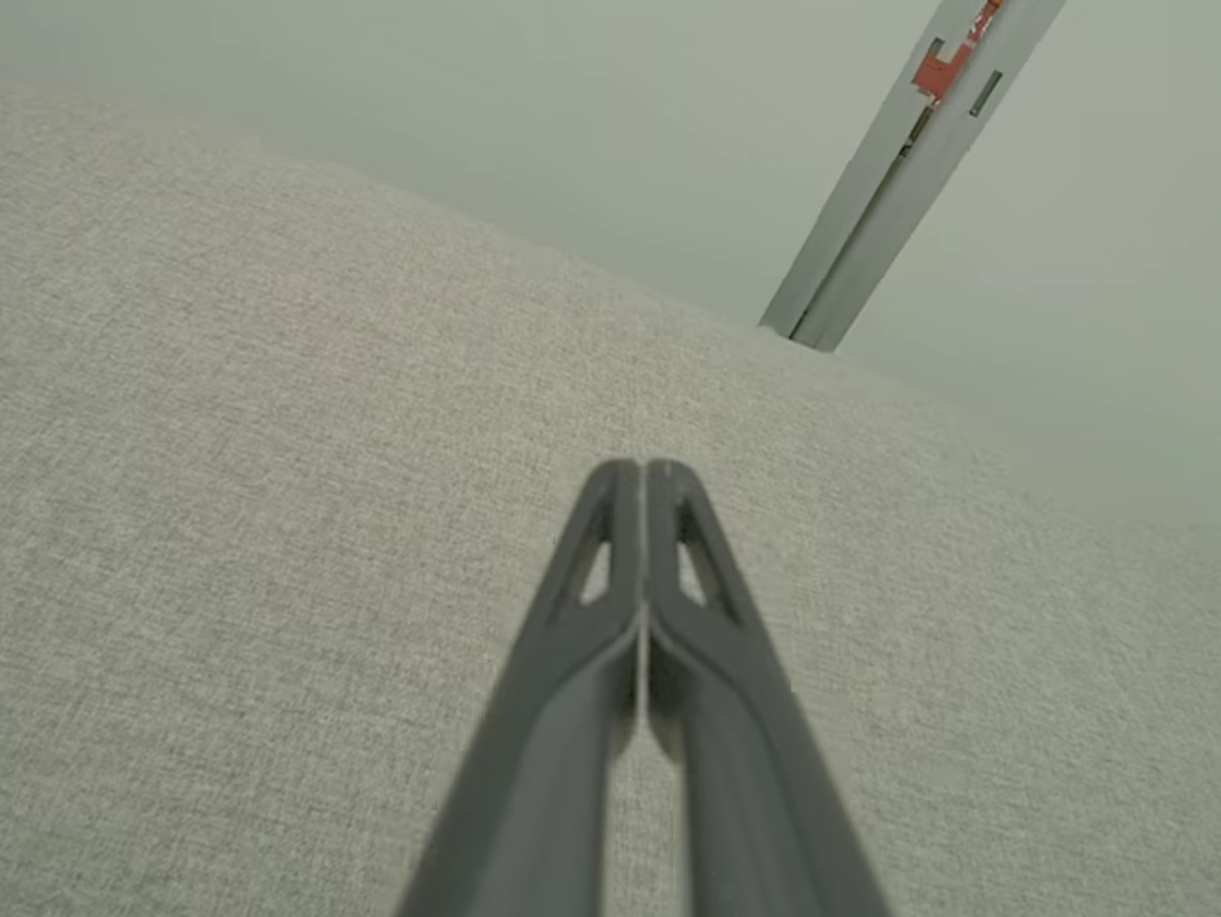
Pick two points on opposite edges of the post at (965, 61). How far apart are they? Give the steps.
True size ≈ 8.5 cm
Endpoints: (921, 35), (1015, 91)
Size in pixels = √((1015 − 921)² + (91 − 35)²) = 109 px
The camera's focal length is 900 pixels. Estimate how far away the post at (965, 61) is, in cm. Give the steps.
Distance from the camera = focal length × true size ÷ size in pixels = 900 × 8.5 ÷ 109 = 70.2 cm
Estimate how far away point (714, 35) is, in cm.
66.4
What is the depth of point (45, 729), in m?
0.179
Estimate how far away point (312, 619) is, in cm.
21.9
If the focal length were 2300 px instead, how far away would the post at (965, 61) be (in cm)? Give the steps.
Distance from the camera = focal length × true size ÷ size in pixels = 2300 × 8.5 ÷ 109 = 179.4 cm
